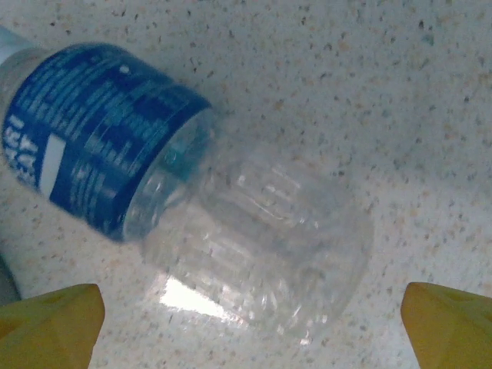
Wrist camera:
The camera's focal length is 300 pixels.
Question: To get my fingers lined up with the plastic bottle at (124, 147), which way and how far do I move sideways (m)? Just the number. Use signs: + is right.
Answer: -0.039

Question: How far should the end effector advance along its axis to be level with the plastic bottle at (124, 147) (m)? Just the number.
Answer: 0.019

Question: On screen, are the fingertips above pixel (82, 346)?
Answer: yes

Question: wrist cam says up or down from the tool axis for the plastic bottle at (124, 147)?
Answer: up

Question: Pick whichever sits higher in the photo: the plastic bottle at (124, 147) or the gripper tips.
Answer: the plastic bottle at (124, 147)

